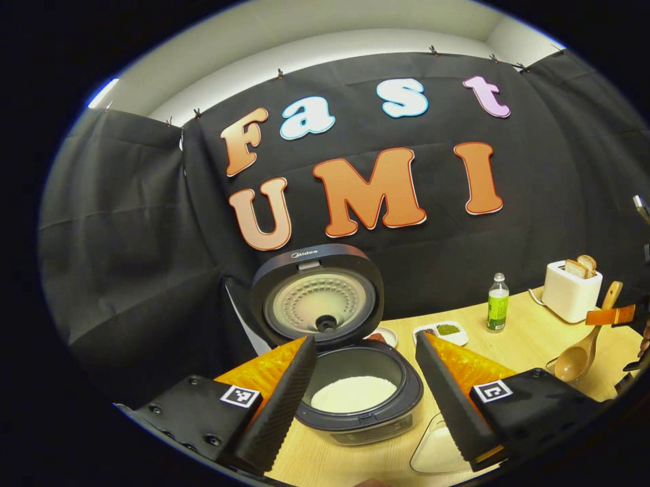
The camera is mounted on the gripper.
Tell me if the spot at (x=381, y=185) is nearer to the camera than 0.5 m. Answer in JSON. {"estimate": false}
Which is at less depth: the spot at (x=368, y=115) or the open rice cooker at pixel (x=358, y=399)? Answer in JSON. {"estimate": "open rice cooker at pixel (x=358, y=399)"}
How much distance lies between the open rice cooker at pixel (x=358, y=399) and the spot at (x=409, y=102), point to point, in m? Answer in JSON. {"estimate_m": 1.057}
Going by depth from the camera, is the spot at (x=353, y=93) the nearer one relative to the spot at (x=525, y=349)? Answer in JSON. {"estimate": false}
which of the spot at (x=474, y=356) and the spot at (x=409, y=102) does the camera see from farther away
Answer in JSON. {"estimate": "spot at (x=409, y=102)"}
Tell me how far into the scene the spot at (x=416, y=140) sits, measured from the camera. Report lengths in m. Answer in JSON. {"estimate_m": 0.637}
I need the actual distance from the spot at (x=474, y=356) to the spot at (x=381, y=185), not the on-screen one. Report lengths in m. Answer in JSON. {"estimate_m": 0.697}
